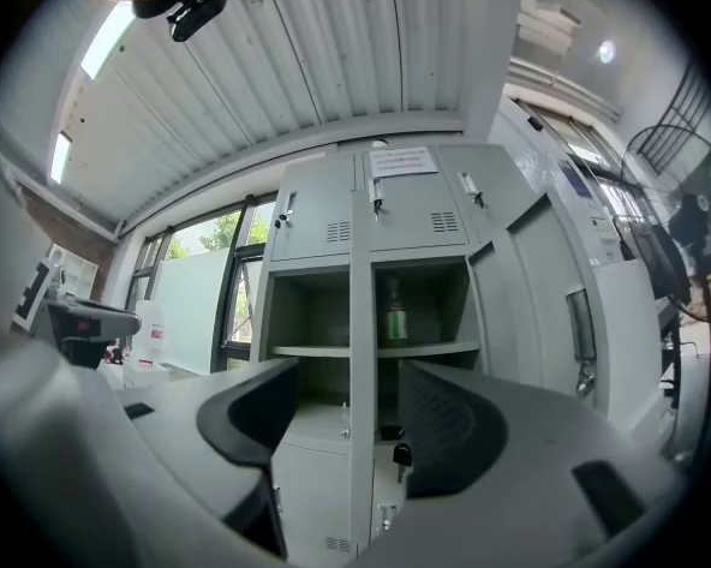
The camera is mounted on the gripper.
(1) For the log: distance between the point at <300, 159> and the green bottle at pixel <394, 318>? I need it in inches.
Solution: Roughly 60.3 inches
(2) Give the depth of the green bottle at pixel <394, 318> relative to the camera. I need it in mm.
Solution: Roughly 495 millimetres
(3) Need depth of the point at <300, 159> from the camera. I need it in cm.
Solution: Roughly 130.8 centimetres
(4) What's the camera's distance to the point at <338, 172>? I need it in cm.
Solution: Roughly 56.4 centimetres
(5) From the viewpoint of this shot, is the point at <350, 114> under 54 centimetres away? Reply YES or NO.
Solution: NO
